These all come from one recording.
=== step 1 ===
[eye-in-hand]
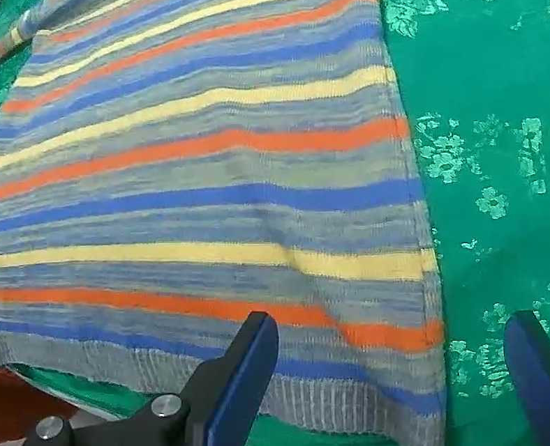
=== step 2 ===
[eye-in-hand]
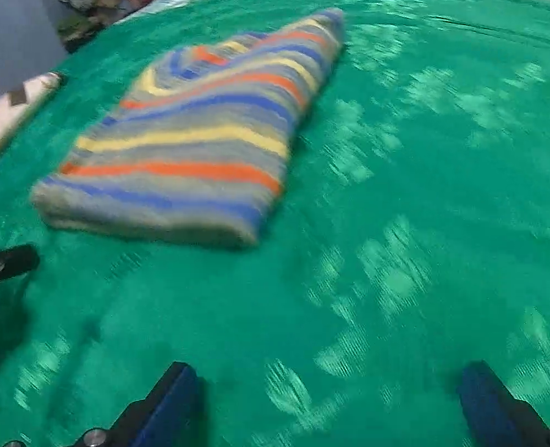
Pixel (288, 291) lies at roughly 5.5 inches from the camera.
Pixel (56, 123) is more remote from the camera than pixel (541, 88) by 7.4 inches.
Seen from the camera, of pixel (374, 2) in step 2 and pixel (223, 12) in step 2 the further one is pixel (223, 12) in step 2.
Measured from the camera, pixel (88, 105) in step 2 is 15.1 inches away.
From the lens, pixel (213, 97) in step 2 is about 8.1 inches away.
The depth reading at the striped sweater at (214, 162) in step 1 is 8.5 inches.
